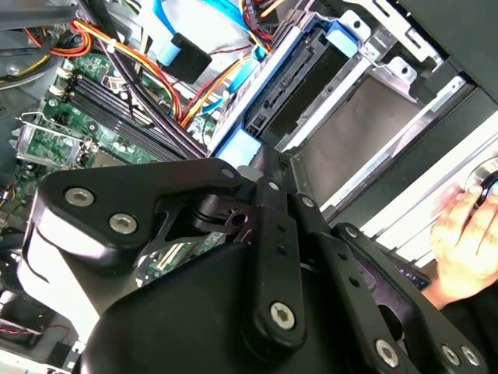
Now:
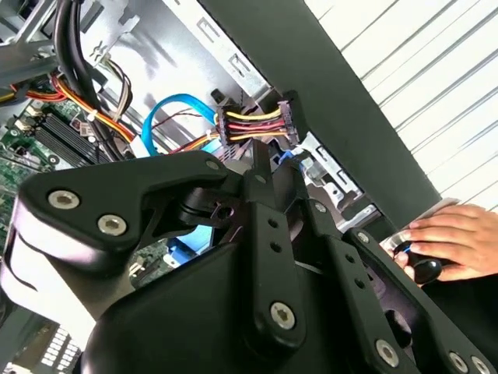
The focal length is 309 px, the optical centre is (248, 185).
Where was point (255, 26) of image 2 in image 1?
out of view
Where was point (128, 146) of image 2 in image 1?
[162, 96]
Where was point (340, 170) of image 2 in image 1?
[410, 28]
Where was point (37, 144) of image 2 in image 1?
[75, 112]
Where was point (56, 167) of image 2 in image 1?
[96, 135]
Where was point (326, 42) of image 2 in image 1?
out of view
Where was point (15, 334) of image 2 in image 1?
hidden
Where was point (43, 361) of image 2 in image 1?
hidden
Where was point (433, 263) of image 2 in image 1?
out of view
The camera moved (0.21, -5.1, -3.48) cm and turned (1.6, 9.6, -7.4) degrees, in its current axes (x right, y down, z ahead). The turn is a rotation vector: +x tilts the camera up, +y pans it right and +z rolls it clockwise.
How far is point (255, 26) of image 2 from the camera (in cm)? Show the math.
In image 1: out of view, so can't triangulate
Estimated depth ≈ 14.5 cm
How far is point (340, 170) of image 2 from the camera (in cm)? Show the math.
In image 1: (410, 28)
Lens distortion: small
Without the rotation = (410, 28) rotated by (-1.6, -9.6, 7.4) degrees = (364, 67)
Parallax in y = 67 − 170 = -103 px
Pixels from centre = 67 − 185 = -118 px
Depth = (focal length × move down − pixels from centre × move ahead) ÷ parallax = (309 × (-5.1) − (-118) × (-3.48)) ÷ (-103) = (-1575.9 − 410.64) ÷ (-103) = -1986.54 ÷ (-103) = 19.3 cm
